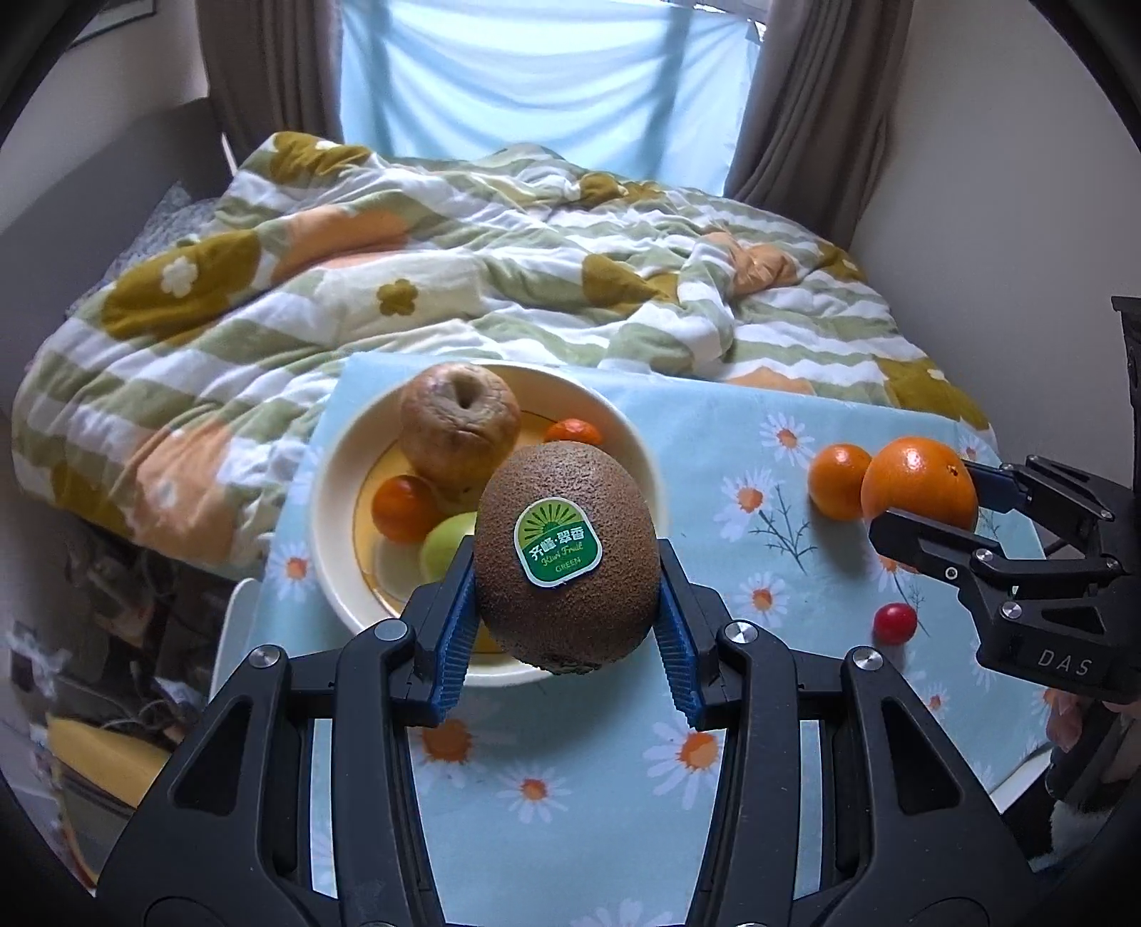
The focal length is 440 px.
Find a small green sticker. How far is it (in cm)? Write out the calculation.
Pixel: (556, 542)
Edge pixels: (518, 557), (590, 523)
Span in pixels = sqrt((590 - 518)^2 + (557 - 523)^2) = 80 px
True span ≈ 1.8 cm
Distance from the camera = focal length * true span / span in pixels = 440 * 1.8 / 80 = 9.9 cm
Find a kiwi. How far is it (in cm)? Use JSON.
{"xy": [584, 622], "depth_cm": 9.0}
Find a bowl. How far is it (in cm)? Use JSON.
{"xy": [366, 574], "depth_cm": 21.9}
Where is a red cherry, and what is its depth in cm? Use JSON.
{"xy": [897, 622], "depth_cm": 21.0}
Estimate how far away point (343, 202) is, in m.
0.650
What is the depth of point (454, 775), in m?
0.167
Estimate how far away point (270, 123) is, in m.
0.835
